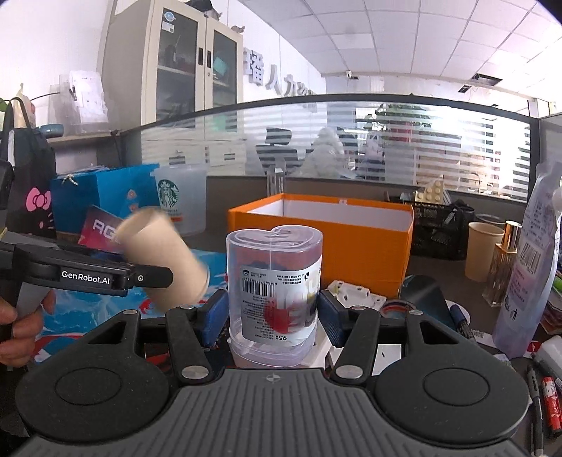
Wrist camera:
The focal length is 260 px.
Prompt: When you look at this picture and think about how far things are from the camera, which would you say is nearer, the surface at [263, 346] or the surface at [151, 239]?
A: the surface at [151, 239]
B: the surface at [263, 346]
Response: B

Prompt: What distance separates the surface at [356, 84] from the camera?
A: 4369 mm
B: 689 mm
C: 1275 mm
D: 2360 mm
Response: A

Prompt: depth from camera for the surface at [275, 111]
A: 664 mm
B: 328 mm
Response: A

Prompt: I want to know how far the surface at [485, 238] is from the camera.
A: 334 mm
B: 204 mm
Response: A

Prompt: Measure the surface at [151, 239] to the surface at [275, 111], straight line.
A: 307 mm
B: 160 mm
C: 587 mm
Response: C

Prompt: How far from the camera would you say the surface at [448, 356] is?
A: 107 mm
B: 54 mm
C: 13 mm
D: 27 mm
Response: B

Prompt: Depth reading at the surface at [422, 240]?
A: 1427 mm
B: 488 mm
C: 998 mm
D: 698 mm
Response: B

